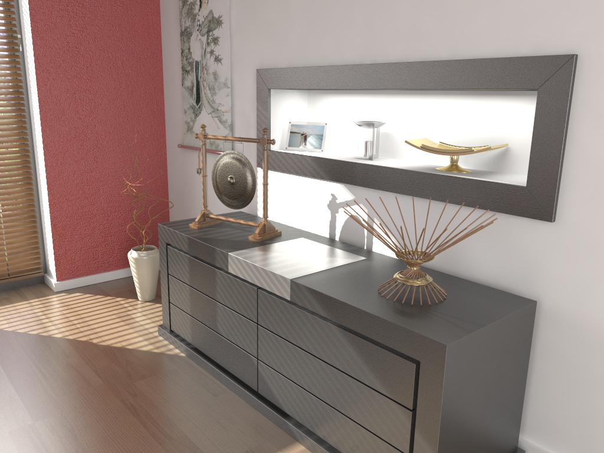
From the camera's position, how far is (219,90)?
3.01 meters

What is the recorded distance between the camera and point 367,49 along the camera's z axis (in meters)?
2.16

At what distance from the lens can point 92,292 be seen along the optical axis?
3341 millimetres

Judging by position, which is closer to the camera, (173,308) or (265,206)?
(265,206)

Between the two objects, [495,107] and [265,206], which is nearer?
[495,107]

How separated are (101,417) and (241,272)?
0.79 metres

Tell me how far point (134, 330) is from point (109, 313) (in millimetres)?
299

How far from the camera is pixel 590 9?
4.95 ft

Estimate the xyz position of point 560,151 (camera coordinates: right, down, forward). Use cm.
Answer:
(79, -23, 161)

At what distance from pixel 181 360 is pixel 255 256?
0.77 meters

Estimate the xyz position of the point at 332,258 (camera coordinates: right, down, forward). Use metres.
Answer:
(0.12, 0.13, 2.09)

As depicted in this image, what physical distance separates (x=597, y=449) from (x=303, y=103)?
2.03 m

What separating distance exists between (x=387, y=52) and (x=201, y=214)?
1156 millimetres

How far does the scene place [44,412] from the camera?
2.08m

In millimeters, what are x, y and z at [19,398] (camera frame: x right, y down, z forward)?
(-1170, 713, 2169)

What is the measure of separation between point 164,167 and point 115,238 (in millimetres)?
591

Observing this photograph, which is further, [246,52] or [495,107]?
[246,52]

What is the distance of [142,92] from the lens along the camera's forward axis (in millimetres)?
3465

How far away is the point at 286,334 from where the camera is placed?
6.29ft

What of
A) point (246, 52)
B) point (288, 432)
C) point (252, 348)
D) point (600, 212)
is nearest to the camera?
point (600, 212)

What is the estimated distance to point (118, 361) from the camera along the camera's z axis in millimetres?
2479

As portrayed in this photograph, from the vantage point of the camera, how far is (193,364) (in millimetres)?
2464

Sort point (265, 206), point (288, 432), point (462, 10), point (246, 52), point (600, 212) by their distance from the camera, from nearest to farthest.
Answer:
1. point (600, 212)
2. point (462, 10)
3. point (288, 432)
4. point (265, 206)
5. point (246, 52)
